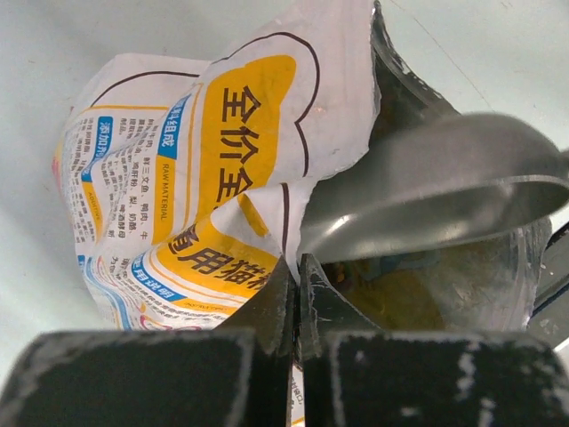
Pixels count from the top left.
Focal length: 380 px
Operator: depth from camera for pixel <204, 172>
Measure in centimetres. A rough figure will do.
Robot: ~16 centimetres
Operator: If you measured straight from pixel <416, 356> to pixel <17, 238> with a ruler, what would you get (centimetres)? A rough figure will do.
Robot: ~47 centimetres
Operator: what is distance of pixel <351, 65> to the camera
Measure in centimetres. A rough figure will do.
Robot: ~13 centimetres
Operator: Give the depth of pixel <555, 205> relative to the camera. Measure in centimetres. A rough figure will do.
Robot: ~15 centimetres
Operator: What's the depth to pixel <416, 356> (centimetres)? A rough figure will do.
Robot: ~3 centimetres
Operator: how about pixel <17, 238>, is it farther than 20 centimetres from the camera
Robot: yes
